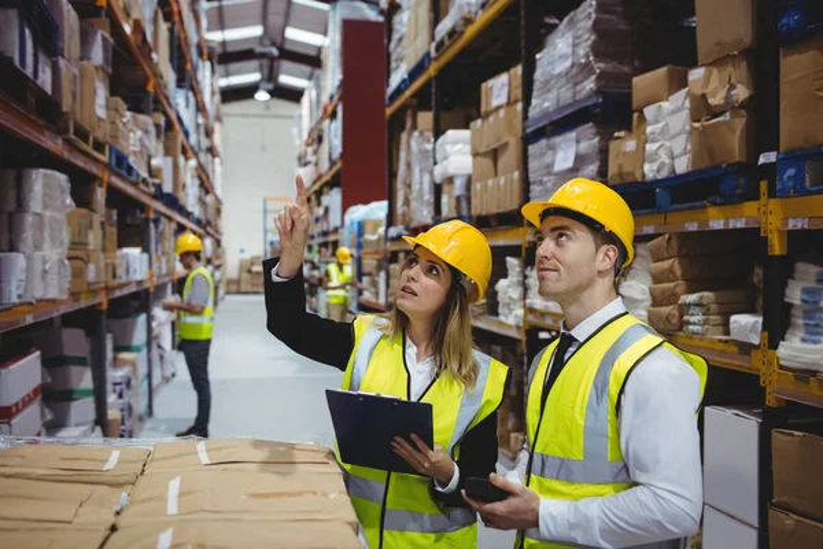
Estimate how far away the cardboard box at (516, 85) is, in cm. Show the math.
Edge pixels: (515, 66), (515, 102)
Physical size: about 25.6 cm
Apparent size = 102 - 66 = 36 px
Focal length: about 700 px
Distance = focal length * physical size / apparent size = 700 * 25.6 / 36 = 497.8 cm
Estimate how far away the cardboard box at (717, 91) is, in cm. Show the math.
Edge pixels: (689, 97), (753, 74)
Physical size: about 28.1 cm
Apparent size = sqrt((753 - 689)^2 + (97 - 74)^2) = 68 px
Distance = focal length * physical size / apparent size = 700 * 28.1 / 68 = 289.3 cm
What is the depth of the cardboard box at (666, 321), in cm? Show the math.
Edge pixels: (647, 318), (681, 318)
Physical size: about 16.0 cm
Apparent size = 681 - 647 = 34 px
Distance = focal length * physical size / apparent size = 700 * 16.0 / 34 = 329.4 cm
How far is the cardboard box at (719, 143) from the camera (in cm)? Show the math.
Edge pixels: (691, 139), (754, 139)
Physical size: about 25.6 cm
Apparent size = 754 - 691 = 63 px
Distance = focal length * physical size / apparent size = 700 * 25.6 / 63 = 284.4 cm
